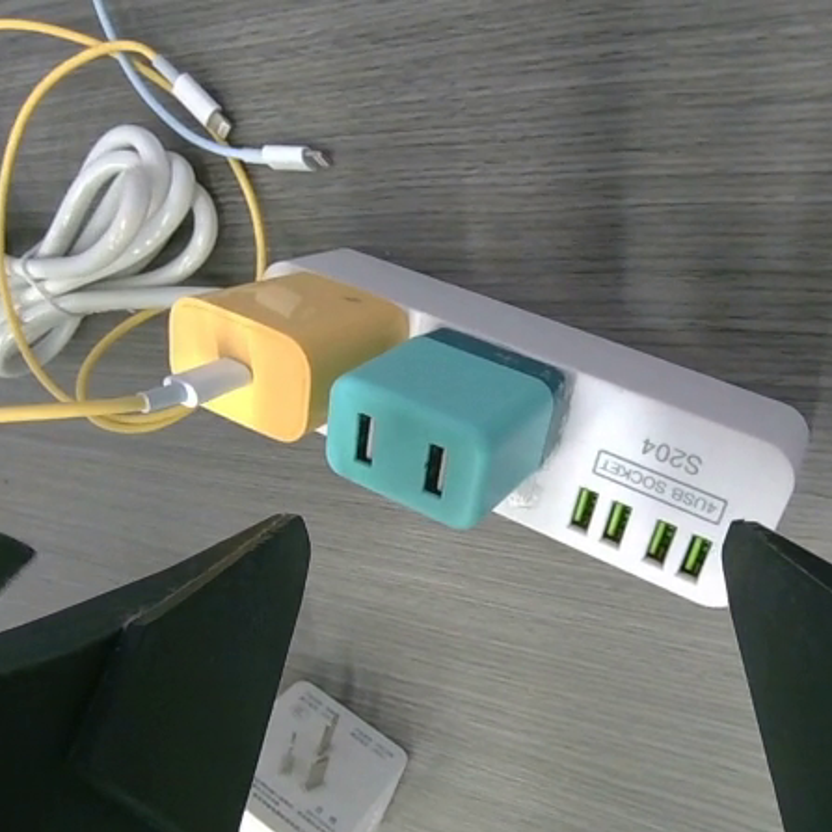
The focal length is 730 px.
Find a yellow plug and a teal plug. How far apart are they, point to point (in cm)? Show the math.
Yellow plug: pixel (300, 330), depth ~ 16.4 cm
Teal plug: pixel (440, 423), depth ~ 14.7 cm
Gap in the image plane ~ 4.0 cm
Depth gap = 16.4 - 14.7 = 1.7 cm
Total distance = sqrt(gap in the image plane**2 + depth gap**2) = sqrt(4.0**2 + 1.7**2) = 4.3 cm
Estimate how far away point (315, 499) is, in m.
0.28
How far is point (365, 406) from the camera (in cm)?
15.3
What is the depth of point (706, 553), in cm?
18.2
